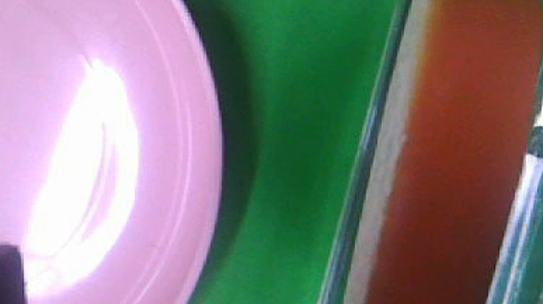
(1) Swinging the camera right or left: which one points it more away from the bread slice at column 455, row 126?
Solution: left
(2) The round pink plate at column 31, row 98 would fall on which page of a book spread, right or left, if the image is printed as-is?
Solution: left
